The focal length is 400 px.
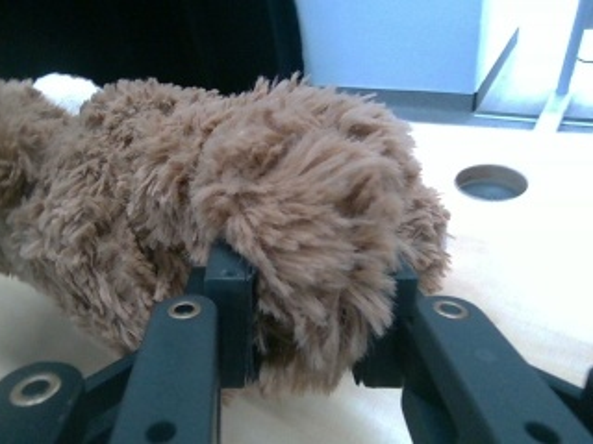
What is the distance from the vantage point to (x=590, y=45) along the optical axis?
162.8 centimetres

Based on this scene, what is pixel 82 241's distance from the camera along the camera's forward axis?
0.121m

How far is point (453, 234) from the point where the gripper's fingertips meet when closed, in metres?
0.211

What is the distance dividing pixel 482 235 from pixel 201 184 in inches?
9.75

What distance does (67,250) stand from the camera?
0.394 ft

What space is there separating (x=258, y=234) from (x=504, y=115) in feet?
6.044

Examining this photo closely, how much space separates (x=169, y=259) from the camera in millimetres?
116

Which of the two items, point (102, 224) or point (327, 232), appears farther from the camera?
point (102, 224)

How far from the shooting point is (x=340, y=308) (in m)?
0.077

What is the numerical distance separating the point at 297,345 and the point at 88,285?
0.080 metres

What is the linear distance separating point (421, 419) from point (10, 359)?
0.301 m

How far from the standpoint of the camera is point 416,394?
0.077m

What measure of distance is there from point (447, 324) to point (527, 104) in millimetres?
1900

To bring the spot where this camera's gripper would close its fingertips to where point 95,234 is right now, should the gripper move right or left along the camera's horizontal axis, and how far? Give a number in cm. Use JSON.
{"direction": "left", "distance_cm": 6.2}

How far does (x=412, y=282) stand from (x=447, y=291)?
0.193 metres

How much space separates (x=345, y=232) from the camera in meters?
0.078

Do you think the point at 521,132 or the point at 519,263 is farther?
the point at 521,132

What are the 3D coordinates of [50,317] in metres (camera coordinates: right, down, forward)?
(-0.187, 0.073, 0.290)

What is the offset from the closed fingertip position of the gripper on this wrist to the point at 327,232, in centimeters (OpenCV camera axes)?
(0.8, -0.5, -3.6)

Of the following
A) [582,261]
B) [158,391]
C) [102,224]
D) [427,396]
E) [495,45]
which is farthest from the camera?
[495,45]

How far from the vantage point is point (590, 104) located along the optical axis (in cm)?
158.2

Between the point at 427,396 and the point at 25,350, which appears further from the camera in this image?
the point at 25,350

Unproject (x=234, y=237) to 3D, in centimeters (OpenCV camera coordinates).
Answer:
(-1.2, 0.3, 7.9)

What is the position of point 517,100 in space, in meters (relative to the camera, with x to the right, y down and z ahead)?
(0.891, -0.493, 1.715)

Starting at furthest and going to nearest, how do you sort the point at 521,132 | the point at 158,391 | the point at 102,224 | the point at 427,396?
the point at 521,132, the point at 102,224, the point at 427,396, the point at 158,391

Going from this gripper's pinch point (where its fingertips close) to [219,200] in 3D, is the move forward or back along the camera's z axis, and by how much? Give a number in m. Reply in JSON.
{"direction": "back", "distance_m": 0.030}

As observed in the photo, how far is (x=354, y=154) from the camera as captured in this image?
0.082 metres
